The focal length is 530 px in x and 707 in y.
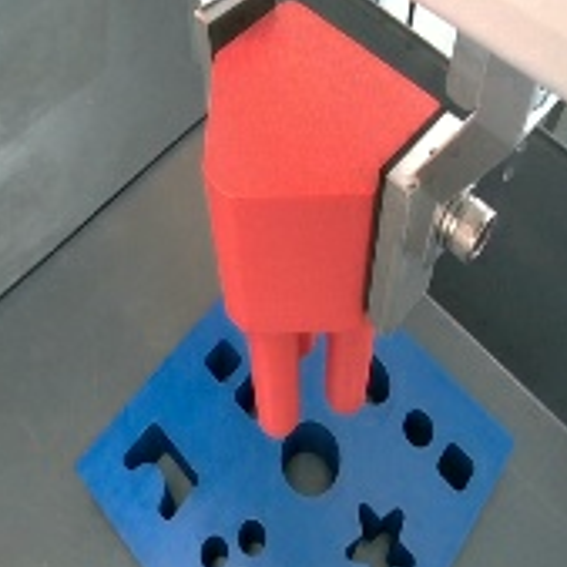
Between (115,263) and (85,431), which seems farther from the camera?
(115,263)

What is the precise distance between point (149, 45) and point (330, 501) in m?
0.393

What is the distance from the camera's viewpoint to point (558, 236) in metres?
0.392

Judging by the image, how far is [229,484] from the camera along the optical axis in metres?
0.366

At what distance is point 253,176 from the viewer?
4.46 inches

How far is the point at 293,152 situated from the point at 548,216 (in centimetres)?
34.1

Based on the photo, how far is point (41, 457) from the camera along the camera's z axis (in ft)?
1.390

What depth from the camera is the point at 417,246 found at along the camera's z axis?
0.115 meters

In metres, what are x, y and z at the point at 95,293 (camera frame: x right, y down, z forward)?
(-0.175, 0.007, 0.490)

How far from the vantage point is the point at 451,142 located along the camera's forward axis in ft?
0.349

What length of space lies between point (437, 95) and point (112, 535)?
1.199 ft

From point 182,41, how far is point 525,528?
1.577 feet

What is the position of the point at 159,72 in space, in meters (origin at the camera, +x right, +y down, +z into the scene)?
(-0.130, -0.165, 0.556)

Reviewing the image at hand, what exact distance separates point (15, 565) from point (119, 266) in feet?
0.696

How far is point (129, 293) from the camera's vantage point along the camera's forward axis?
0.490m

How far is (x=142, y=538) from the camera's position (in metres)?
0.350

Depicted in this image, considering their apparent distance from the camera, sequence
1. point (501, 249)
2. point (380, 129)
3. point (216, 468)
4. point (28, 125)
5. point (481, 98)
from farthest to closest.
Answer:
point (28, 125), point (501, 249), point (216, 468), point (380, 129), point (481, 98)

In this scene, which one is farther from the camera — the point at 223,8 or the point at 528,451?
the point at 528,451

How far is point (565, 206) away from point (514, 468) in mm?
163

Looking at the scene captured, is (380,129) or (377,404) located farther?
(377,404)

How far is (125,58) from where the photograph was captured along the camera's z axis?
21.18 inches

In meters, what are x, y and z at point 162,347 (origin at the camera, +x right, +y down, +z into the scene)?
(-0.108, 0.043, 0.468)

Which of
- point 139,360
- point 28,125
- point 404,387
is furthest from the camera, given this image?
point 28,125
